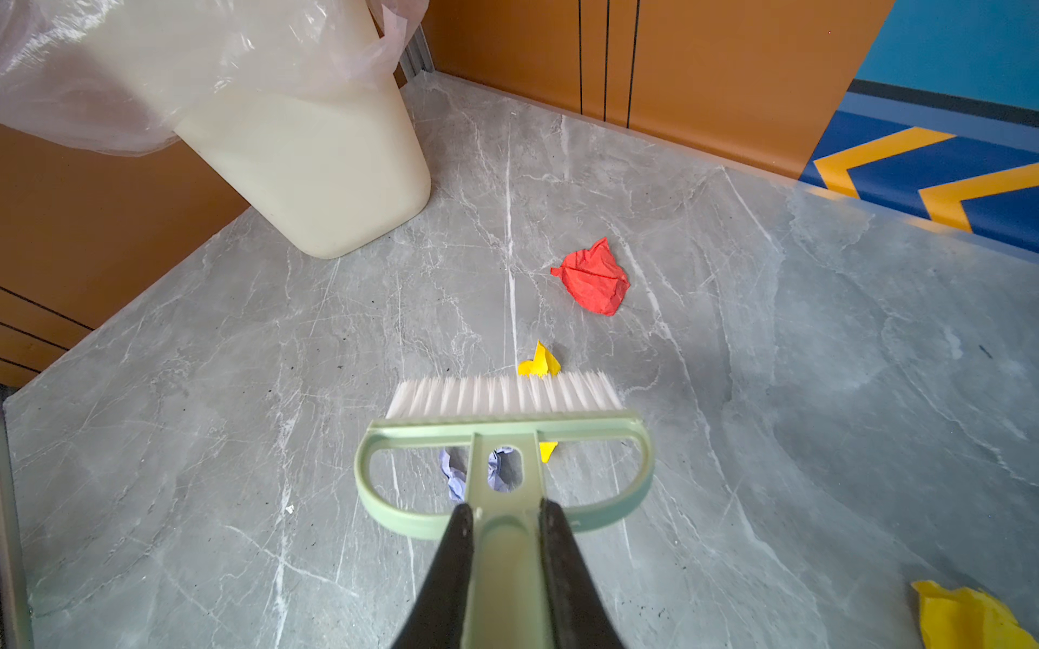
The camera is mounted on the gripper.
How wide must the gripper open to fit around the red scrap seen at (596, 277)?
5.5cm.
depth of the brush seen at (506, 428)
11.7cm.
Which is the more faraway one, the red scrap seen at (596, 277) or the lilac scrap seen at (455, 475)?
The red scrap.
